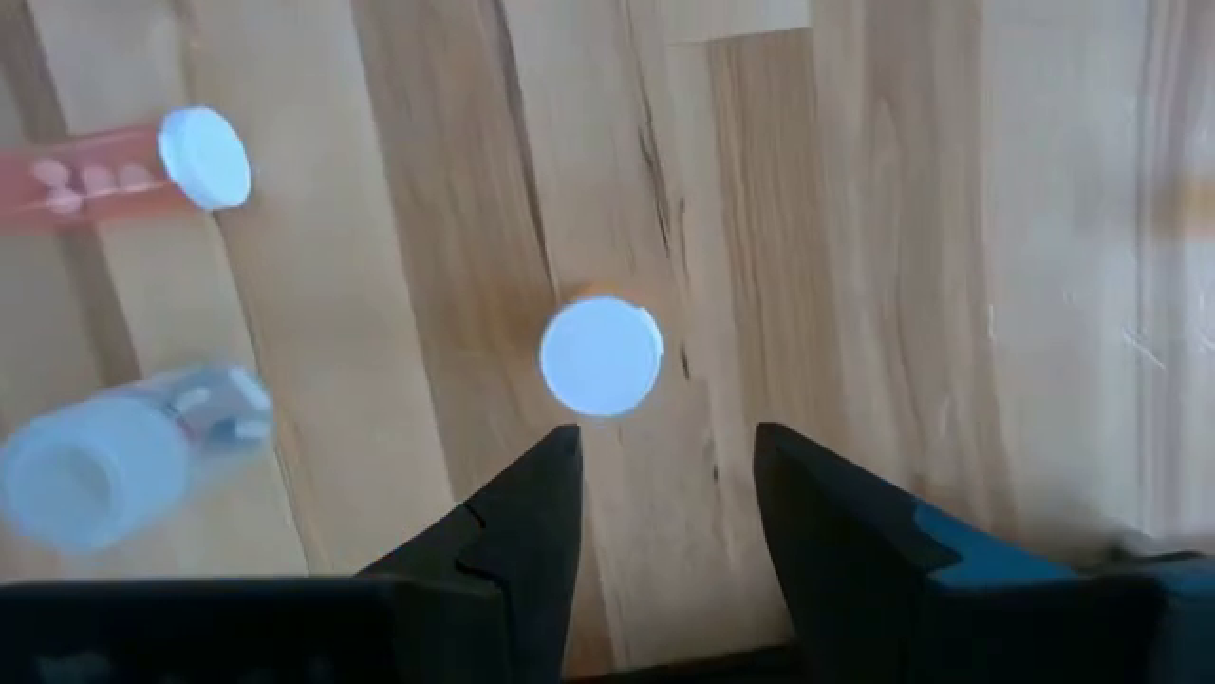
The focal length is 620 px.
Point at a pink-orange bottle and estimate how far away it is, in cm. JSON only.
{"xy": [196, 170], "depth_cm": 15.9}
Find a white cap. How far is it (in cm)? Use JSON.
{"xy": [600, 344], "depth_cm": 13.2}
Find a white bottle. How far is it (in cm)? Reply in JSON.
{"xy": [103, 464], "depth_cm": 13.3}
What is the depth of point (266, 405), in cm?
19.3
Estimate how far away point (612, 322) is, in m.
0.132
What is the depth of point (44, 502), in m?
0.134
